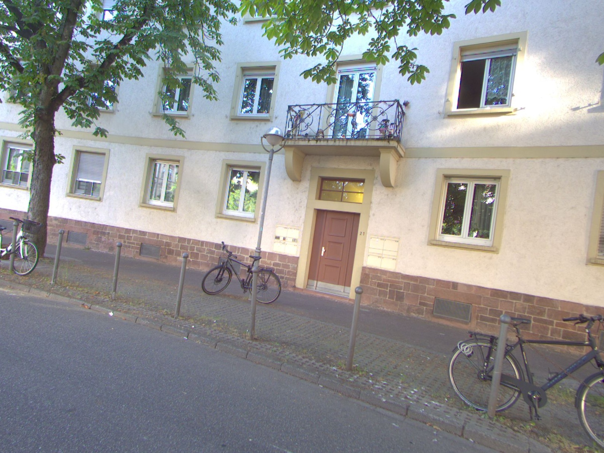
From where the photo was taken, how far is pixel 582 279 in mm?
7625

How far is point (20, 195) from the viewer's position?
13.2 metres

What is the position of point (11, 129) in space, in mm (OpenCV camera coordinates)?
(-10771, -3458, 13302)

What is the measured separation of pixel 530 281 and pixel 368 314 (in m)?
3.43

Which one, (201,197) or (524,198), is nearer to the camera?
(524,198)

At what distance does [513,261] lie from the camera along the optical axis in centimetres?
827

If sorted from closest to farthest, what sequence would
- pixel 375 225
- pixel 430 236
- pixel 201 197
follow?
pixel 430 236
pixel 375 225
pixel 201 197

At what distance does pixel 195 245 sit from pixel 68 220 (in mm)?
5141

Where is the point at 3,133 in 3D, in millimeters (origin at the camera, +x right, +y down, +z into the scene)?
(-11066, -3310, 13299)

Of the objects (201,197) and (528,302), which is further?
(201,197)

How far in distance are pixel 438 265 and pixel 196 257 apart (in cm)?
712

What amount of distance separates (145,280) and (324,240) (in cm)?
485

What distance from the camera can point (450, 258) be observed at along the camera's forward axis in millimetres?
8896

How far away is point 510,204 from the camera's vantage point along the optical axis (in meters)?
8.43

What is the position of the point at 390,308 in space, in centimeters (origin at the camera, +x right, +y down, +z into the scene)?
(218, 196, 933)

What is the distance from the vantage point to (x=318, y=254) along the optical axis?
34.8 feet

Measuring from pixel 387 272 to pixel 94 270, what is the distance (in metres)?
7.32

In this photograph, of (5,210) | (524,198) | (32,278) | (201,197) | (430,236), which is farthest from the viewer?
(5,210)

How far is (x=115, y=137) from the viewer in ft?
42.0

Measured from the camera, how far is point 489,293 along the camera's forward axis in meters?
8.36

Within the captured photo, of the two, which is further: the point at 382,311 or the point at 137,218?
the point at 137,218

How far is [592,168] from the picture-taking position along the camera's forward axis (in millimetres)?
7807

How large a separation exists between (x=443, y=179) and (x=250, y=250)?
5.61 meters
